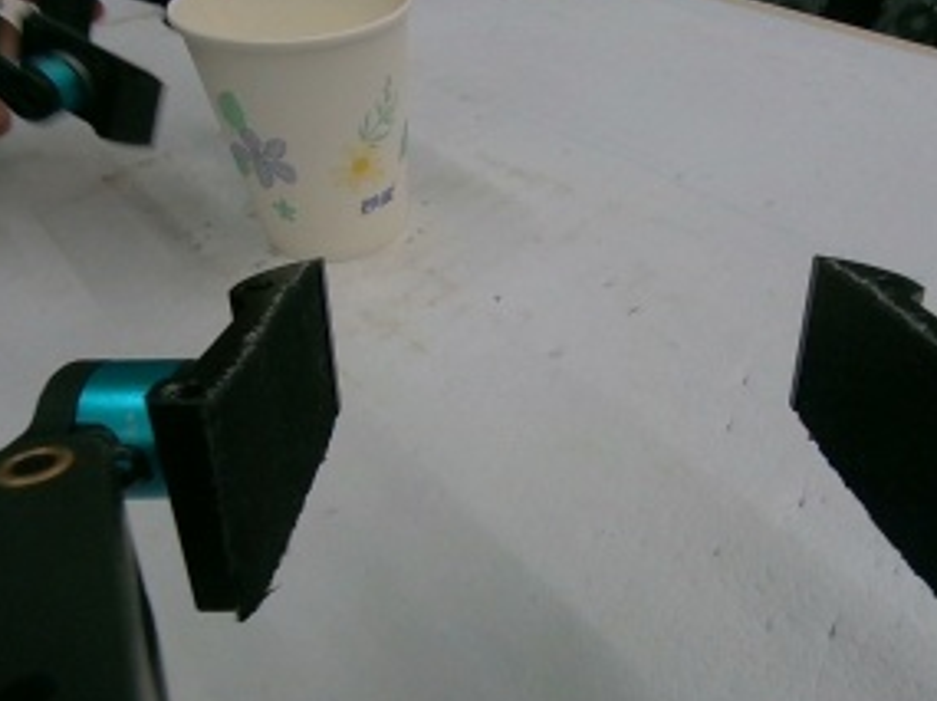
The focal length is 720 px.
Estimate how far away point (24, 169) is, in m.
0.300
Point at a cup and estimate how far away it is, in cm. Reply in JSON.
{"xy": [304, 166], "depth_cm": 22.0}
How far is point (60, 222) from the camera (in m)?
0.271
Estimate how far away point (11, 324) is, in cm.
22.9
